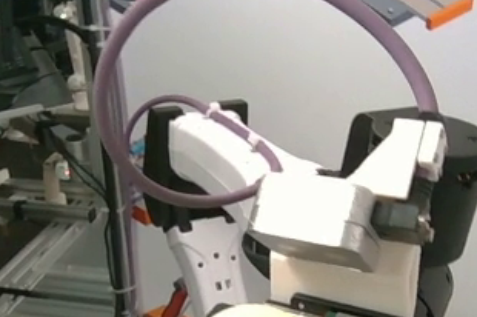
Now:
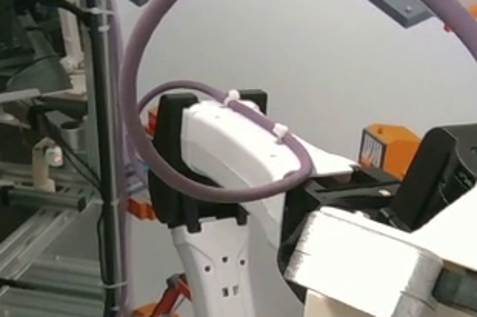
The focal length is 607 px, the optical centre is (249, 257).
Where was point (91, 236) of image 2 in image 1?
[100, 244]
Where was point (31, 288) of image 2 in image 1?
[45, 297]
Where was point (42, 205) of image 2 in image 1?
[54, 218]
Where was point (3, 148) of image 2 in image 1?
[17, 165]
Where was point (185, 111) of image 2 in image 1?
[171, 123]
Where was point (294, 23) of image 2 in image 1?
[282, 30]
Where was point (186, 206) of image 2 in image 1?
[177, 210]
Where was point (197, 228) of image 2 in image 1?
[188, 228]
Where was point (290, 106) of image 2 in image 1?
[283, 110]
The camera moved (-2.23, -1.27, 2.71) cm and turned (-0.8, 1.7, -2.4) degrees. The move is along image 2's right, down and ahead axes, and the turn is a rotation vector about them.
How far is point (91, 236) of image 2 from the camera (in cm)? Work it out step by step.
Same point in image 1: (100, 244)
Lens distortion: small
With the camera's turn undone = (100, 244) rotated by (0.8, -1.7, 2.4) degrees = (82, 229)
Parallax in x = 82 - 91 = -9 px, too small to triangulate
Estimated depth: about 116.8 cm
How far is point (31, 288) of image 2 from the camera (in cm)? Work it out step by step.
Same point in image 1: (45, 297)
Lens distortion: small
With the camera's turn undone = (45, 297) rotated by (0.8, -1.7, 2.4) degrees = (24, 280)
Parallax in y = 280 - 288 = -8 px, too small to triangulate
Estimated depth: about 100.5 cm
